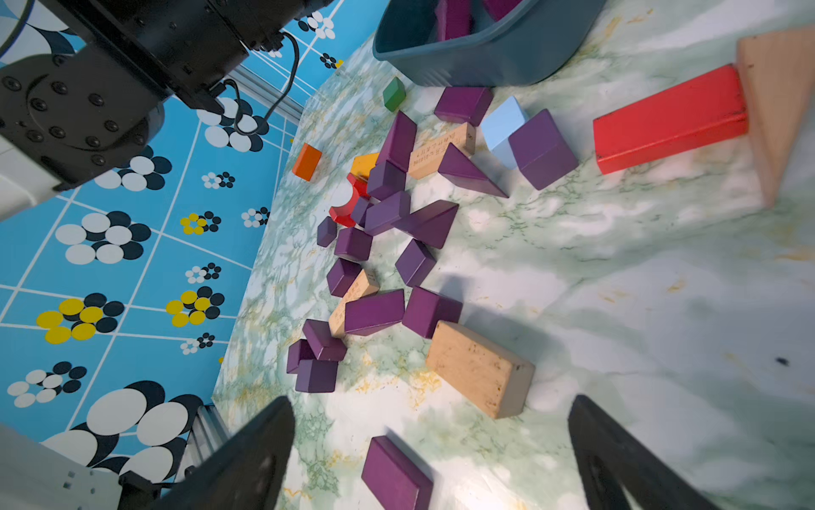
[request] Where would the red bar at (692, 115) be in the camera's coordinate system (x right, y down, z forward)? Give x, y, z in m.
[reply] (0.132, -0.062, 0.140)
